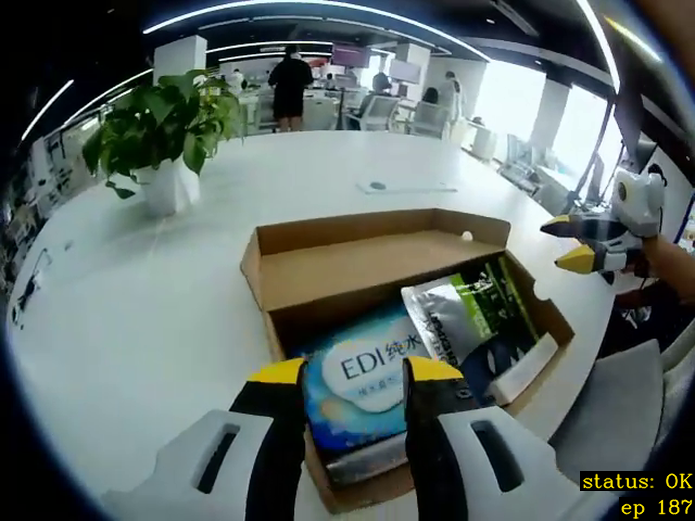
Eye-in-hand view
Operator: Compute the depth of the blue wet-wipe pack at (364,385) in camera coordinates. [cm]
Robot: 17.3 cm
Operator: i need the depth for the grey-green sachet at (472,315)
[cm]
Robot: 19.8 cm
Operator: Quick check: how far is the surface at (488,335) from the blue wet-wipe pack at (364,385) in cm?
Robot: 12.7 cm
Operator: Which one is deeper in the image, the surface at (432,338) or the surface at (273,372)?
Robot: the surface at (432,338)
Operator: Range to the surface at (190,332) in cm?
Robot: 21.3 cm
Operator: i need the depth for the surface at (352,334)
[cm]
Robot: 20.1 cm
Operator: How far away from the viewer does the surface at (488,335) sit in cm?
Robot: 18.8 cm
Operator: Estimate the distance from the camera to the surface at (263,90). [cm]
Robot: 213.4 cm
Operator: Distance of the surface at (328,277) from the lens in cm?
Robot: 21.3 cm
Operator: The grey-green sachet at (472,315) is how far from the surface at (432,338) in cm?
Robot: 5.3 cm
